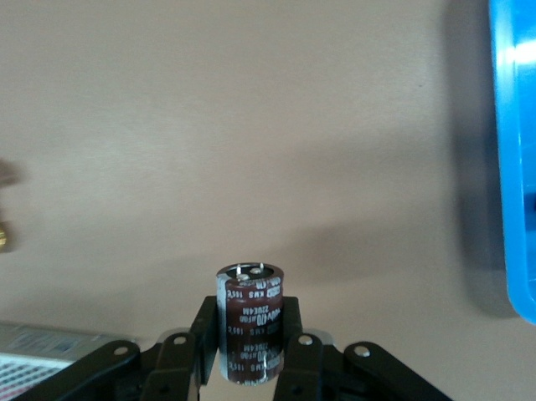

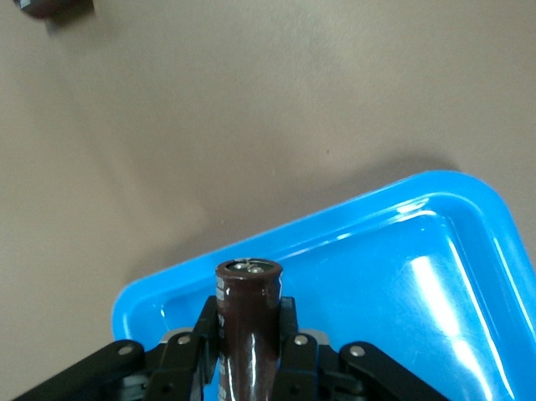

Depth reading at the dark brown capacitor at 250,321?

about 13.5cm

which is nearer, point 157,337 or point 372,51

point 372,51

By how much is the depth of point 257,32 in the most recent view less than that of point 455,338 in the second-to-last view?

4.9cm

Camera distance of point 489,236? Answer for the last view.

about 17.1cm

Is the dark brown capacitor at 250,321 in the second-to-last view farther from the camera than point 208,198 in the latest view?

nope

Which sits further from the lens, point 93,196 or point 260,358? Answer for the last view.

point 93,196

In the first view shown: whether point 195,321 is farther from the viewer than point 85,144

nope

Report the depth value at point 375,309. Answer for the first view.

about 26.6cm

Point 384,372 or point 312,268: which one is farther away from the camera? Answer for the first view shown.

point 312,268

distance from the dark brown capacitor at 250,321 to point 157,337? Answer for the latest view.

about 14.5cm

